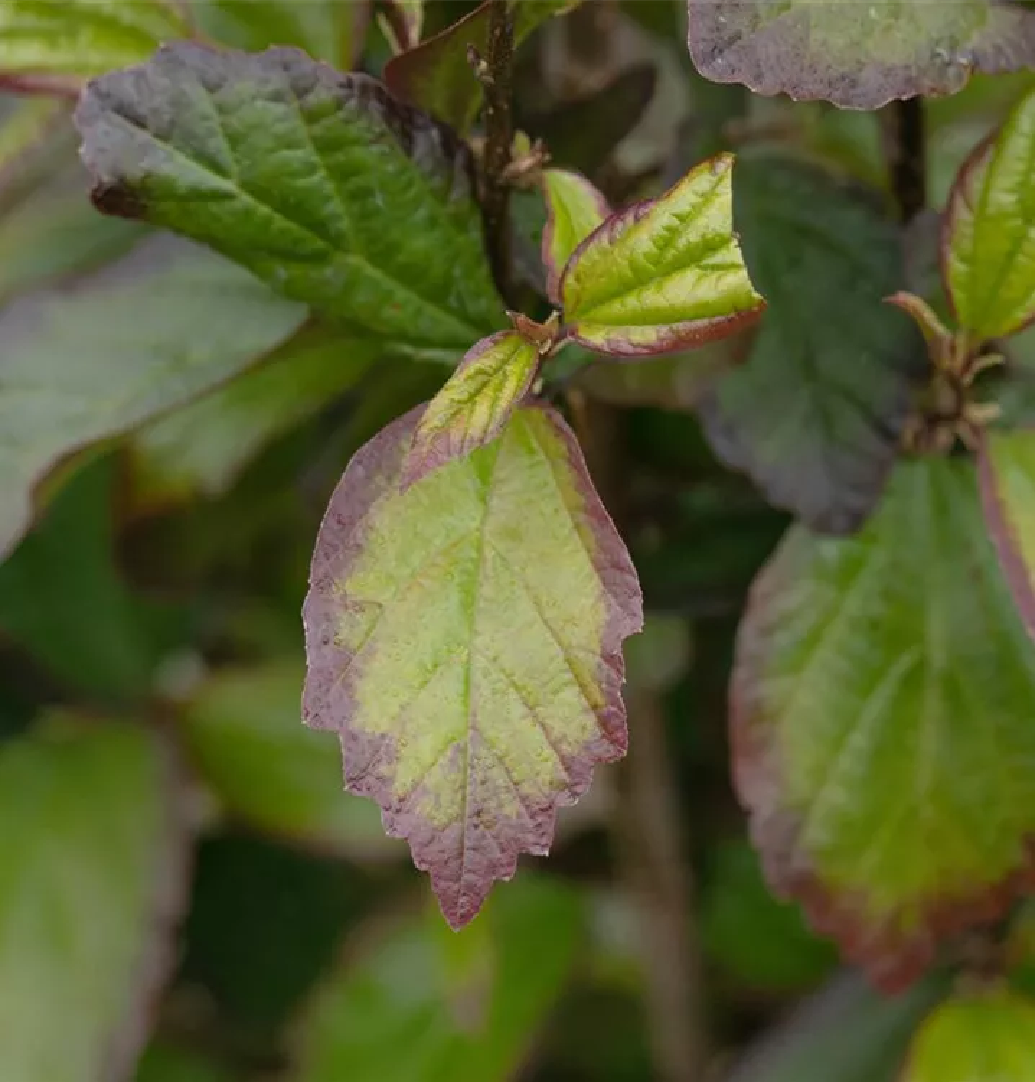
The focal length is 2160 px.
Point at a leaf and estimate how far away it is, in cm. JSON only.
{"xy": [472, 647], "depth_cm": 24.2}
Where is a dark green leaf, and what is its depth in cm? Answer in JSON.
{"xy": [301, 188], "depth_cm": 25.6}
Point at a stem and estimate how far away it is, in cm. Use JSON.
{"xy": [907, 156], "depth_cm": 30.7}
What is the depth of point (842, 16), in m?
0.251
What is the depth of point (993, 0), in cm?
25.7
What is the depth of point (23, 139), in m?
0.315
